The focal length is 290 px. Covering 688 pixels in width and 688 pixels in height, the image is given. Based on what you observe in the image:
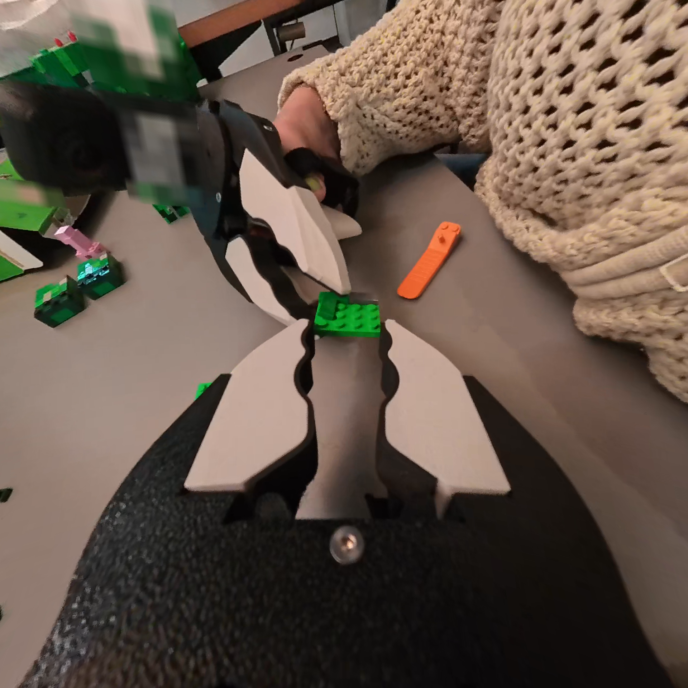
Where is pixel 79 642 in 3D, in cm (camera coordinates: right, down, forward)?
(-3.8, 4.3, 4.2)

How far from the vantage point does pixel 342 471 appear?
14.9cm

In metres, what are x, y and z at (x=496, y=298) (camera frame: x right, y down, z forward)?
(0.098, -0.029, 0.185)

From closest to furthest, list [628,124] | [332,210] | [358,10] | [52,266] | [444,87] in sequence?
[628,124] → [332,210] → [444,87] → [52,266] → [358,10]

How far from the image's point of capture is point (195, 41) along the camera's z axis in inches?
23.53

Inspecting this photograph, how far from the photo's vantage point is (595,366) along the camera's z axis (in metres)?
0.149

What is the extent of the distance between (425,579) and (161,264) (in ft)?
1.123

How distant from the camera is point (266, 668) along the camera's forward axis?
1.48 inches

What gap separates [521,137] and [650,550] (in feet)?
0.589

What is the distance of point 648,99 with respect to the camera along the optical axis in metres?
0.089

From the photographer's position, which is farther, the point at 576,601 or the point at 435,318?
the point at 435,318

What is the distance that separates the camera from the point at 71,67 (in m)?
0.242

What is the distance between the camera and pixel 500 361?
0.532 ft

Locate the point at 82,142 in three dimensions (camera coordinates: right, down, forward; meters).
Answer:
(-0.128, -0.098, 0.141)

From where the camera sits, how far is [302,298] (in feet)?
0.606

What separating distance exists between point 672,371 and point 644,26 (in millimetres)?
116

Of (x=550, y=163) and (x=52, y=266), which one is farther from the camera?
(x=52, y=266)

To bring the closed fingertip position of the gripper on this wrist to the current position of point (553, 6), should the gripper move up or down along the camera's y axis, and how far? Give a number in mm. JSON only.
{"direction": "up", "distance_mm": 118}

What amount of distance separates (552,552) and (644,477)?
0.113 meters

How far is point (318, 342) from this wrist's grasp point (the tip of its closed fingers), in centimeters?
5.7

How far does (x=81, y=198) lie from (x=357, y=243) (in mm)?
396

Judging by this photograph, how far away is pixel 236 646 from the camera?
0.129 ft

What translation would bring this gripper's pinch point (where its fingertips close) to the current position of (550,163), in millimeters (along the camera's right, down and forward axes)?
(86, -67, -22)

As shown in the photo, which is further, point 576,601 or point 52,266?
point 52,266

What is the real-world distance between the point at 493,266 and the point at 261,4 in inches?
31.20

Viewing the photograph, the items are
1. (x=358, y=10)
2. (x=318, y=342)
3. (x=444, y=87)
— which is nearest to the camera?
(x=318, y=342)

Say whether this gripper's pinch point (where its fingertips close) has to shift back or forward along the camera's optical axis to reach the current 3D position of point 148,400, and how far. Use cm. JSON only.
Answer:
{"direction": "forward", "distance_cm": 6.0}
